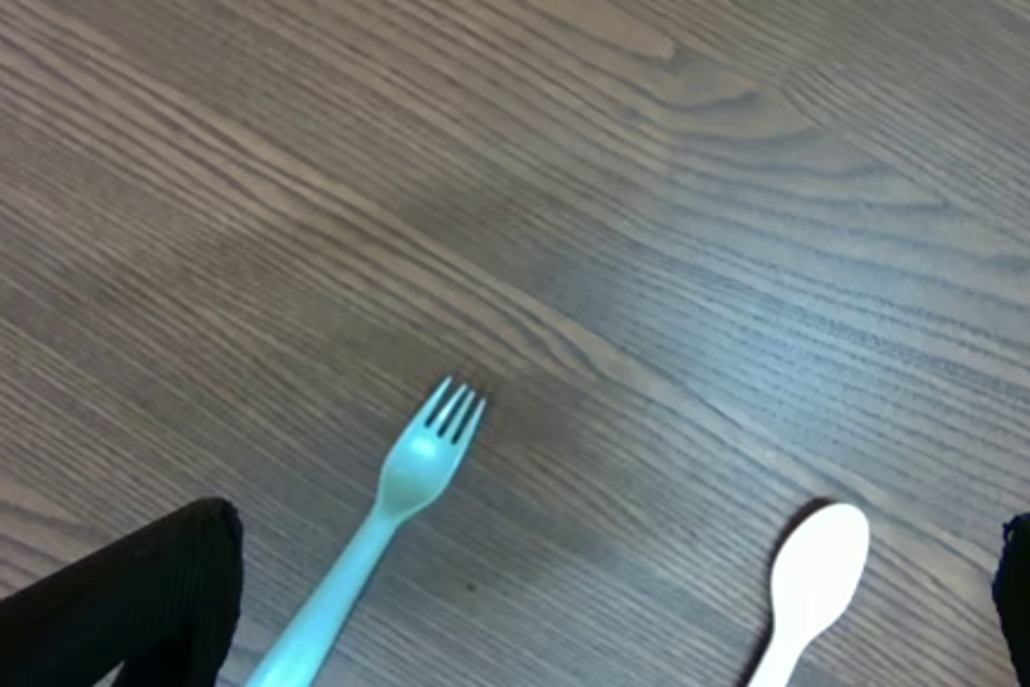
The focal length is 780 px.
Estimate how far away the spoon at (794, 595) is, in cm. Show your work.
Physical size ~ 2.9 cm
Endpoints: (771, 584), (837, 617)
Apparent size = sqrt((837 - 771)**2 + (617 - 584)**2) = 74 px
Distance = focal length * physical size / apparent size = 780 * 2.9 / 74 = 30.6 cm
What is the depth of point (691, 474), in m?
0.309
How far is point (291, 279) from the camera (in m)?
0.308
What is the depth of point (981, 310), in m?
0.323
